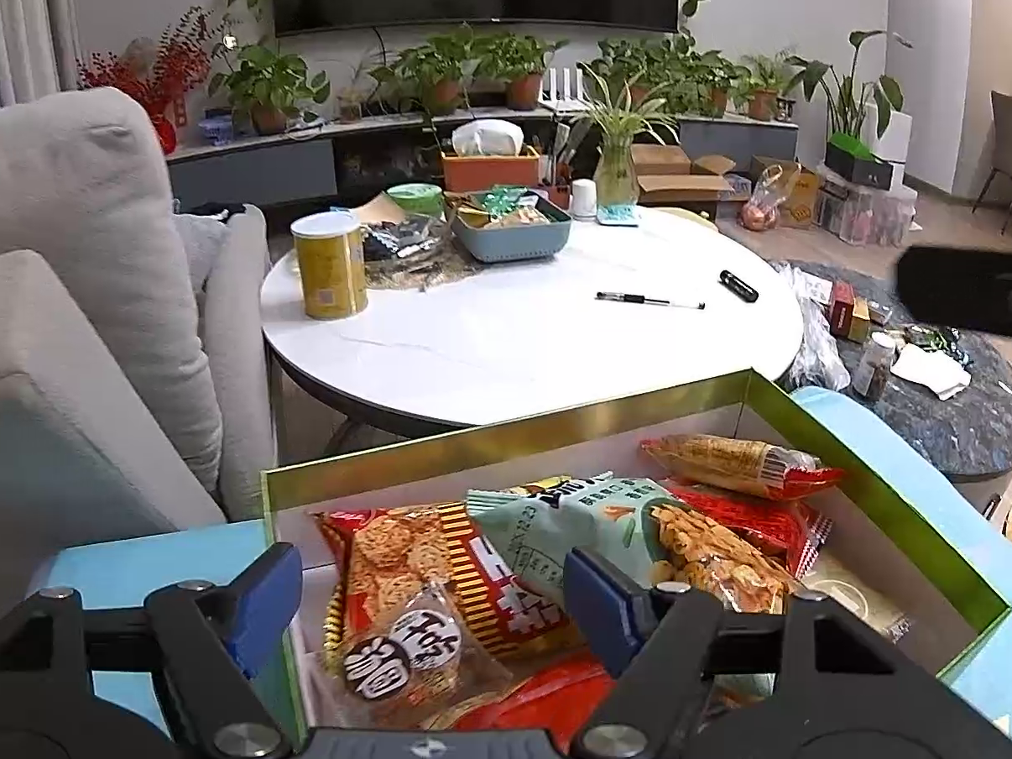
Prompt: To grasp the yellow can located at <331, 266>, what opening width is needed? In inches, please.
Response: Maybe 3.2 inches.

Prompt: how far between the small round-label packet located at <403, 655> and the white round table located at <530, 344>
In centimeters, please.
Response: That's roughly 51.9 centimeters.

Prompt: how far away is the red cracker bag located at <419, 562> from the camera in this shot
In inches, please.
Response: It's 10.3 inches away.

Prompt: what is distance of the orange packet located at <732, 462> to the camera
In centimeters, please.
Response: 28.1 centimeters, roughly.

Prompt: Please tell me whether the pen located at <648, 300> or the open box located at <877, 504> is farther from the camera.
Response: It would be the pen.

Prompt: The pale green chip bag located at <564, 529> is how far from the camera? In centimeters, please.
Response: 21.1 centimeters or so.

